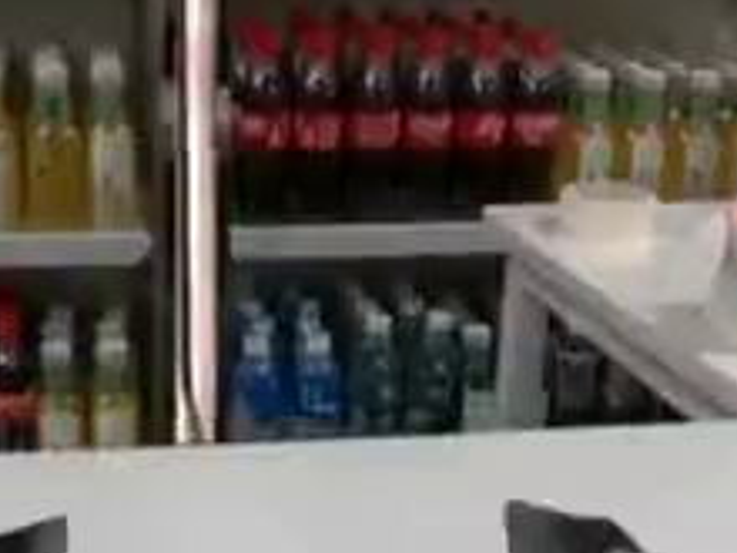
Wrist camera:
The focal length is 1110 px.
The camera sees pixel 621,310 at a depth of 0.96 metres.
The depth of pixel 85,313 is 1.50 metres.
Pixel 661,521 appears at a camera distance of 0.60 metres.
